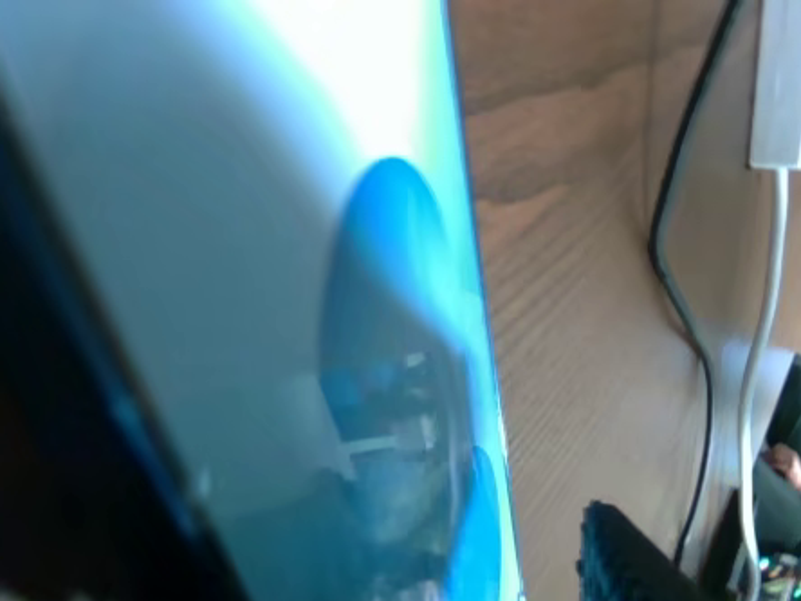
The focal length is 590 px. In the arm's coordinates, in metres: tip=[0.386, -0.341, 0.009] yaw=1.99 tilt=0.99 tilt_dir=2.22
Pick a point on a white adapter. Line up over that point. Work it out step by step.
White adapter: pixel (796, 36)
Spot straight below the gripper: (412, 511)
Offset right in the picture ~ 0.254 m
Offset up in the picture ~ 0.117 m
Picture right, in the arm's axes = (cos(yaw), sin(yaw)) = (cos(1.99), sin(1.99)) = (-0.407, 0.913)
Picture up, in the arm's axes = (-sin(yaw), cos(yaw)) = (-0.913, -0.407)
Move = offset right * picture right + offset up * picture up = 0.254 * (-0.407, 0.913) + 0.117 * (-0.913, -0.407) = (-0.210, 0.184) m
Goal = tip + move = (0.386, -0.341) + (-0.210, 0.184) = (0.176, -0.157) m
Distance to move = sqrt((-0.210)**2 + 0.184**2) = 0.279 m
Already lined up (within 0.02 m)? 0.279 >= 0.02, so no
